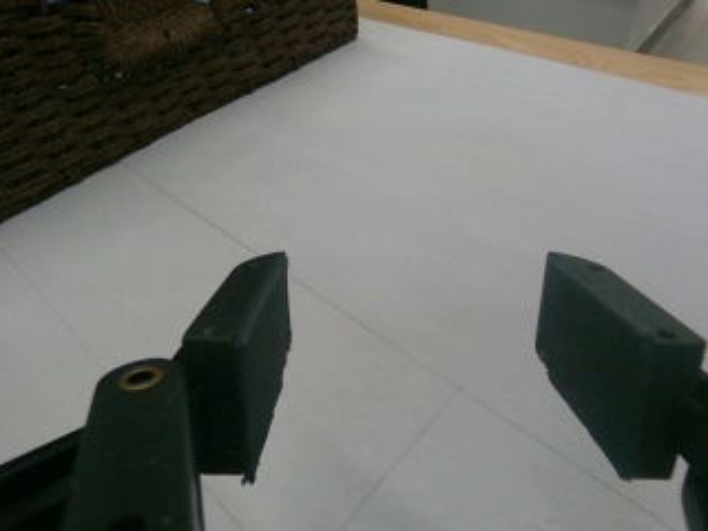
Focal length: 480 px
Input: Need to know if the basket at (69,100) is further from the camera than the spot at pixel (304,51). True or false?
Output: False.
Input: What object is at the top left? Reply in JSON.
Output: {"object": "brown woven basket"}
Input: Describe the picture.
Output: Two dark gripper fingers are held open over a white surface marked with thin lines, with a brown woven basket behind them and a light wooden edge at the back.
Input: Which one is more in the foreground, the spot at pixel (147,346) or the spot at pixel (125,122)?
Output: The spot at pixel (147,346).
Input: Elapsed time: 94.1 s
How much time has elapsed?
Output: 94.1 seconds have elapsed.
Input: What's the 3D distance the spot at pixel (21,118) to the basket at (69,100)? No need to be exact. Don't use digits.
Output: Three centimetres.
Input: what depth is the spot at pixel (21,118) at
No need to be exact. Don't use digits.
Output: Twenty-nine centimetres.
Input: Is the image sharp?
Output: It is somewhat soft and grainy, though the main shapes are clear.
